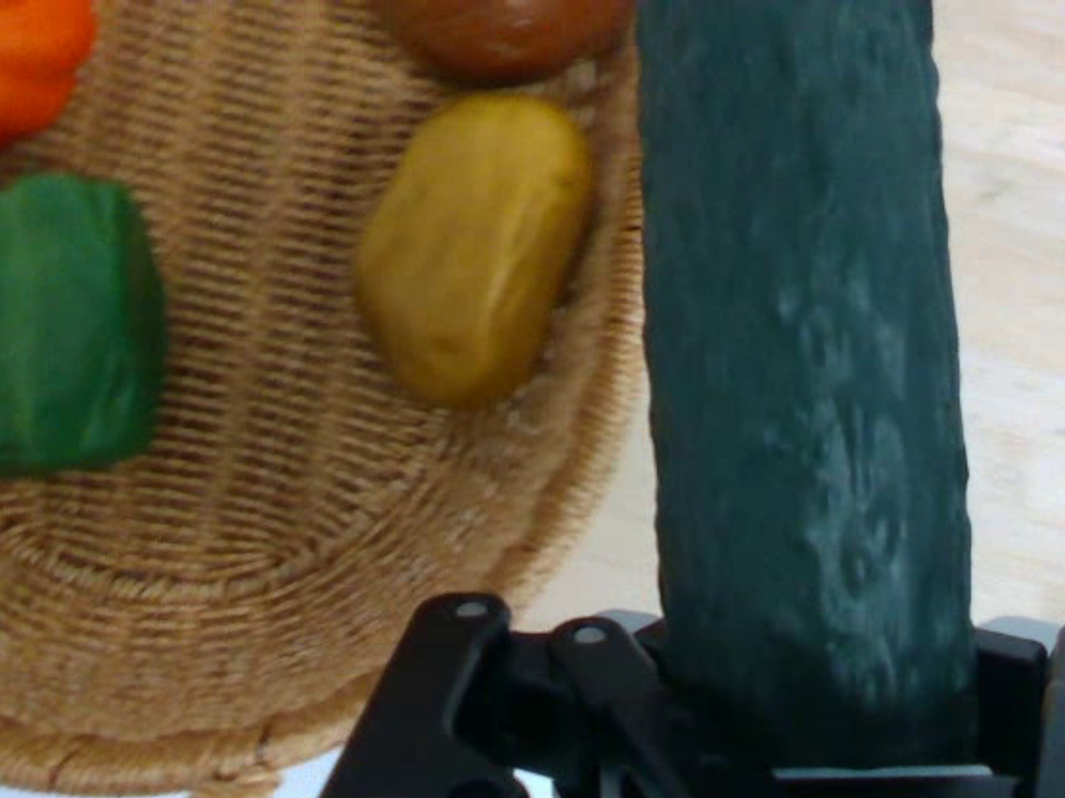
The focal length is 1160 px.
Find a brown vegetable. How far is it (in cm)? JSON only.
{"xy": [479, 39], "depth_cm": 33.0}
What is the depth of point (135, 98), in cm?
35.9
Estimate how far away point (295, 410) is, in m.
0.36
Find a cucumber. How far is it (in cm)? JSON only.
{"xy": [803, 339], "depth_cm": 13.3}
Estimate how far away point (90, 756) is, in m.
0.29
